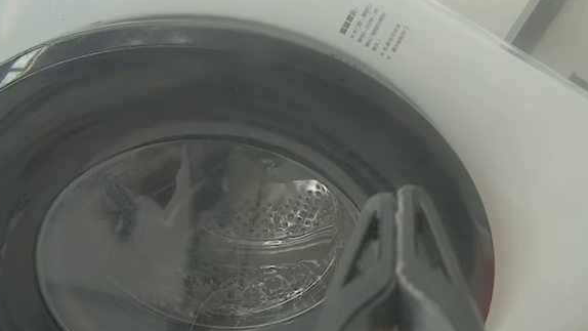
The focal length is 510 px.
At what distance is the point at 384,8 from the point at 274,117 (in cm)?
10.6

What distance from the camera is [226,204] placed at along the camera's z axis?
0.453m

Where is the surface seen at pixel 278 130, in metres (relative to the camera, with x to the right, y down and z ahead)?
(-0.010, -0.023, 0.348)

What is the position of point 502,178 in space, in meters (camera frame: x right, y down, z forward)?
(0.168, 0.011, 0.392)

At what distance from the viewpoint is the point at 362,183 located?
0.363 m

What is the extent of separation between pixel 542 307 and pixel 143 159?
1.234 feet

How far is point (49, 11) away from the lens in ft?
1.164

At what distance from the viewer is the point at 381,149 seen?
1.125 ft

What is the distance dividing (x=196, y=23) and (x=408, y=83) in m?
0.149

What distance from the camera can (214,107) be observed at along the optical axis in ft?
1.120

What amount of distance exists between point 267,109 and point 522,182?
21.7 centimetres

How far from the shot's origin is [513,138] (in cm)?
37.8

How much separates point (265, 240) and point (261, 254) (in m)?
0.016

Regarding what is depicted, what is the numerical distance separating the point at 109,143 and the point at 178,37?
0.323ft

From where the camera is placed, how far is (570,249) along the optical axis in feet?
1.378

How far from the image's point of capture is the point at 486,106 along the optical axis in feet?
1.205

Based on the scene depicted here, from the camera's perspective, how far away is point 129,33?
320mm

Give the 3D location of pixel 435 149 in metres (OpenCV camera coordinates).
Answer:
(0.096, -0.011, 0.337)
